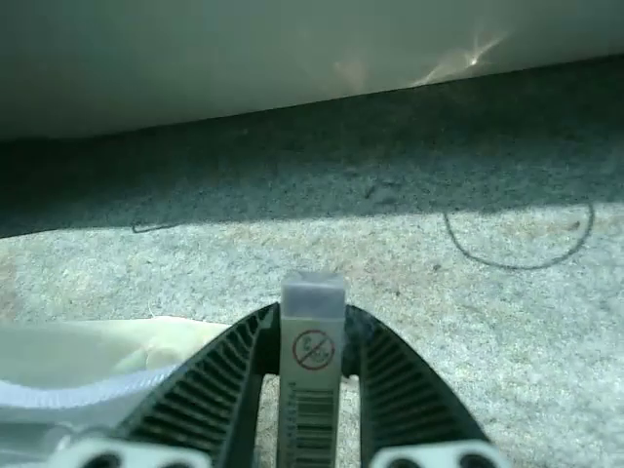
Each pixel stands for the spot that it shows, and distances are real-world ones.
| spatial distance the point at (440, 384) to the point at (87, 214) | 48.5 cm |
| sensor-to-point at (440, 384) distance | 9.4 cm |
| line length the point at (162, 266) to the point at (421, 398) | 34.3 cm |
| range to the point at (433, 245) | 31.1 cm |
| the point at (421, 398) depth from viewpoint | 9.1 cm |
